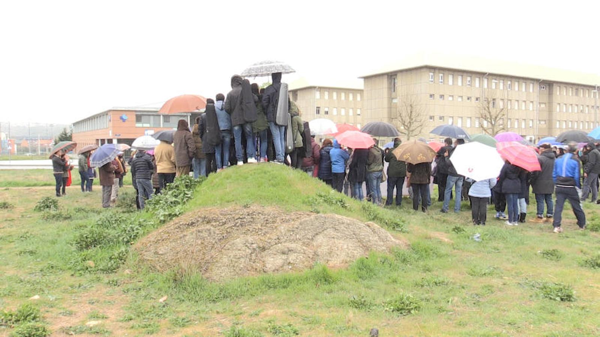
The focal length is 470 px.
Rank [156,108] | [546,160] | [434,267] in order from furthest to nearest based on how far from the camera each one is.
[156,108]
[546,160]
[434,267]

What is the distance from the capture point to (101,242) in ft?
29.5

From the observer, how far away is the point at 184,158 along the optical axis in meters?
12.1

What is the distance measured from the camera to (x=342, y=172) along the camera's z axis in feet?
44.2

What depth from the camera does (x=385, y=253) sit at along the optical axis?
7.92m

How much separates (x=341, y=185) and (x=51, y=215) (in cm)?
820

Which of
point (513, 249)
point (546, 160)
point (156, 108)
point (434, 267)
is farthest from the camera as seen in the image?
point (156, 108)

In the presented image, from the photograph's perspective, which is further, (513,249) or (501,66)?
(501,66)

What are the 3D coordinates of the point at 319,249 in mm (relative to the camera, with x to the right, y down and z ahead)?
(308, 1306, 7602)

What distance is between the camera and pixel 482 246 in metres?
9.27

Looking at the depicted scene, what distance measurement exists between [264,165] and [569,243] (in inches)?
257

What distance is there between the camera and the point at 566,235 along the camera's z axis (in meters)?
10.6

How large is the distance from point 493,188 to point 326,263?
7429 mm

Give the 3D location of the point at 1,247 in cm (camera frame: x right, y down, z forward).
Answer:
(-618, 163, 978)

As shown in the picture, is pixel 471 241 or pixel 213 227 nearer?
pixel 213 227

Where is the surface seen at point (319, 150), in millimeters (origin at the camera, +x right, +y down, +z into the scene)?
(572, -523, 13859)

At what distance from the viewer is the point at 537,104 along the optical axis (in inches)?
2608

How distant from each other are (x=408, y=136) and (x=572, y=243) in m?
45.5

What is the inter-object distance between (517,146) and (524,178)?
0.96m

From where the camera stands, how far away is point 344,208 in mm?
9312

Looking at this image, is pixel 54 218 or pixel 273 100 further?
pixel 54 218

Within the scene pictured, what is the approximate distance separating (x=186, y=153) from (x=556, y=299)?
29.3 feet

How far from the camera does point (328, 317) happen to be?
556cm
